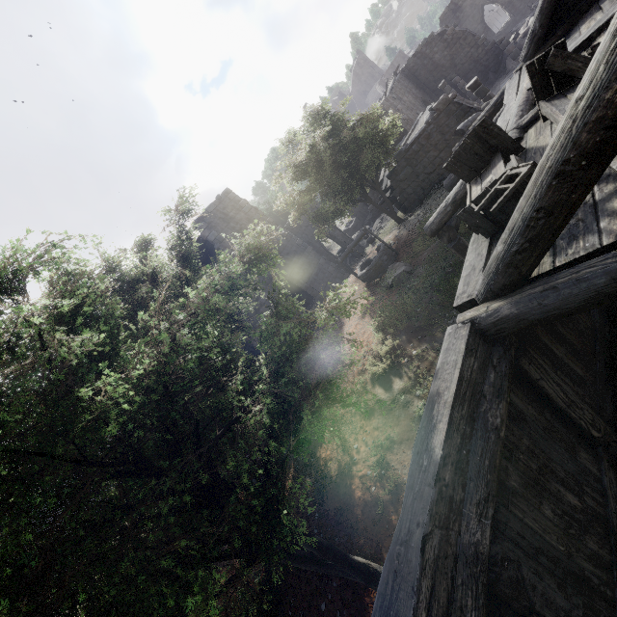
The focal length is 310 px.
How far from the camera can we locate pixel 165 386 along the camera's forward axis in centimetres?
420

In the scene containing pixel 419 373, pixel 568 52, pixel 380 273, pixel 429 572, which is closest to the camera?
pixel 429 572

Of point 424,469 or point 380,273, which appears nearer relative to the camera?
point 424,469

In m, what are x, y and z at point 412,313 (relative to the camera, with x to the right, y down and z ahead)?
(3.30, 0.17, 9.82)

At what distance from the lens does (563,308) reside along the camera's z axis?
2961mm

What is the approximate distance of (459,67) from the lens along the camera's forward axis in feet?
89.3

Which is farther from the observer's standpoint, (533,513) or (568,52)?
(568,52)

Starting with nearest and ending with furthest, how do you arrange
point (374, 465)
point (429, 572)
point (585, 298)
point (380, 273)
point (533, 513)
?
1. point (429, 572)
2. point (585, 298)
3. point (533, 513)
4. point (374, 465)
5. point (380, 273)

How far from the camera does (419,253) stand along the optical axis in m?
12.5

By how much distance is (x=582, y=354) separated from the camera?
5.02 m

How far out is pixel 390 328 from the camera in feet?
32.7

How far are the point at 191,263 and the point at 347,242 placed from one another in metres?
18.1

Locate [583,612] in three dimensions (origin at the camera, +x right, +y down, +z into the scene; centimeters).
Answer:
(280, 309, 314)

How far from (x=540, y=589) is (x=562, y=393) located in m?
2.31

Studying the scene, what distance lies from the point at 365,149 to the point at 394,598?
14.7m

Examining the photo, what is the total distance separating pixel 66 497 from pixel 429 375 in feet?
23.8

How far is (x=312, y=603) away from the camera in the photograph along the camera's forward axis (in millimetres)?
6324

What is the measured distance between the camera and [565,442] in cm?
406

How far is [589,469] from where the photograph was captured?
4.08 meters

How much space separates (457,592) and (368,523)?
14.9 feet

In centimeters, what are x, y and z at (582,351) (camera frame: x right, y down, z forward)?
(448, 70, 504)

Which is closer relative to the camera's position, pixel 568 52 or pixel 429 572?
pixel 429 572

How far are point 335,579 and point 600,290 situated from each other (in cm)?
690
